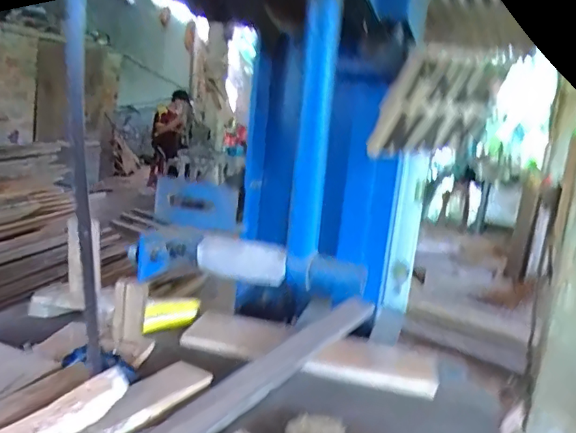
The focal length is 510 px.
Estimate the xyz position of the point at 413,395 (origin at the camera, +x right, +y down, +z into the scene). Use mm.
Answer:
(177, 252, 715)

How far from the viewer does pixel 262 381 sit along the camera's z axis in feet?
2.232

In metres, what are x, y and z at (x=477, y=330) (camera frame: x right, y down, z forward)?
(0.987, 0.591, 2.633)

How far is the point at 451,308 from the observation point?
269.5 cm

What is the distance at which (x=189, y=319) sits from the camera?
2.840 ft

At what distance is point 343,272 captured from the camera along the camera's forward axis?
975 mm

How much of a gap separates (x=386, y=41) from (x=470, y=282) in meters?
2.361

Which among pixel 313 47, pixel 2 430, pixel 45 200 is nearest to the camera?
pixel 313 47

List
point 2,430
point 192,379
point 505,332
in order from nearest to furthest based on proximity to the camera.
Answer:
point 2,430
point 192,379
point 505,332

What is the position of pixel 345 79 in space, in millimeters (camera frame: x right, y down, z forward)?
(76, -182, 673)

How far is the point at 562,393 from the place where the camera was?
1.109 meters

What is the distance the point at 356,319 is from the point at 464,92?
16.45 inches

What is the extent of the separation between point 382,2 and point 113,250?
1727 mm

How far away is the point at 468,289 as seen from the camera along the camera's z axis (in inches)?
108.25

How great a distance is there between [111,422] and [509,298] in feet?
8.341

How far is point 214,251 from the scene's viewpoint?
54.8cm

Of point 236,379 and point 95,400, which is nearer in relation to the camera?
point 95,400

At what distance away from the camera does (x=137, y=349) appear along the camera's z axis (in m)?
0.748

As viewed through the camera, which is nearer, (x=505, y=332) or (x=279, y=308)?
(x=279, y=308)

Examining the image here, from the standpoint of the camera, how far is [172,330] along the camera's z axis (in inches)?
33.70

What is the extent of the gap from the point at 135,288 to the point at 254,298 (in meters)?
0.372

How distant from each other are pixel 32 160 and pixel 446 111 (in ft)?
5.747

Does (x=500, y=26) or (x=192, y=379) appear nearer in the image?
(x=192, y=379)
